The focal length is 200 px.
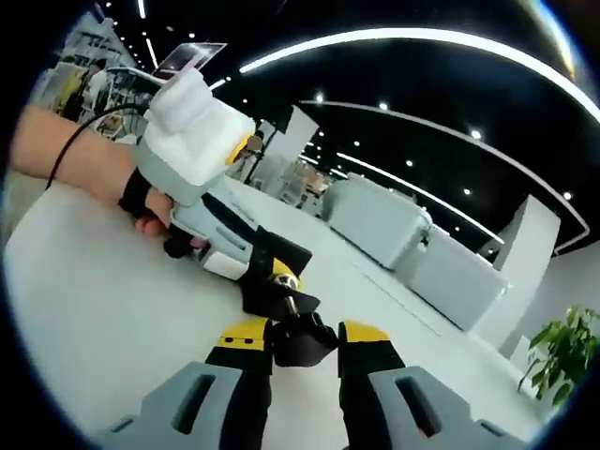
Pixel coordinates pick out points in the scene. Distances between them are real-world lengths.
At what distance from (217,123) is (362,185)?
0.821 meters

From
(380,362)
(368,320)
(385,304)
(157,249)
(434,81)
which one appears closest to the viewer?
(380,362)

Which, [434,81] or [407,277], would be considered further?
[434,81]

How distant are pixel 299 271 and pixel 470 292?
2.182ft

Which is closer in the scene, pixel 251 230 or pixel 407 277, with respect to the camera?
pixel 251 230

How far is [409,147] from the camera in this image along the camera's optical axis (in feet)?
11.907

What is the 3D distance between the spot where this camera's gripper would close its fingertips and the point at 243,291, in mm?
69

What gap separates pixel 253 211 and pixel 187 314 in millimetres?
339

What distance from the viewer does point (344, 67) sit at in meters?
2.436

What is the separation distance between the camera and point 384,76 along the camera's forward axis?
219.2 centimetres

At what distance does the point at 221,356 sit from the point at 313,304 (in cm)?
8.8

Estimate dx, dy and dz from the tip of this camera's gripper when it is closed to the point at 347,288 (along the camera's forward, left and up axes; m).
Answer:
(0.187, -0.054, -0.048)

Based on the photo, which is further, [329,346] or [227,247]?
[227,247]

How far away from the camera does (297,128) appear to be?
4.197m

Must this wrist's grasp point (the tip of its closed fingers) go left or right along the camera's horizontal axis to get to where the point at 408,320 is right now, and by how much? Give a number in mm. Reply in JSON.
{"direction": "right", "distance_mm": 188}

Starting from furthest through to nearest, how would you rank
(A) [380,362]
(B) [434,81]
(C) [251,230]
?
1. (B) [434,81]
2. (C) [251,230]
3. (A) [380,362]

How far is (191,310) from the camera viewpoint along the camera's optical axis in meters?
0.101

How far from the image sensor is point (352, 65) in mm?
2296

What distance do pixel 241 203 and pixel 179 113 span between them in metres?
0.117

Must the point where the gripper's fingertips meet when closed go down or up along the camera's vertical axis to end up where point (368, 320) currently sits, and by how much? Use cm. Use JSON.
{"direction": "down", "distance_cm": 7.5}

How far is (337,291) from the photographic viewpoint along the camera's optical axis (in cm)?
28.0

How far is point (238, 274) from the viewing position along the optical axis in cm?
13.8

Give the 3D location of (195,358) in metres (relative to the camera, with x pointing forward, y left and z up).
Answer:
(0.073, 0.058, -0.068)

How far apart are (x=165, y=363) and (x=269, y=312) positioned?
8.7cm

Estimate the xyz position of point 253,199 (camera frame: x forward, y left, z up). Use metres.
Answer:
(0.535, 0.151, 0.075)

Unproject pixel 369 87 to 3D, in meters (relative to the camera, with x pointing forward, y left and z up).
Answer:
(2.626, -1.041, 2.336)

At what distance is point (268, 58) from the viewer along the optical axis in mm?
2572
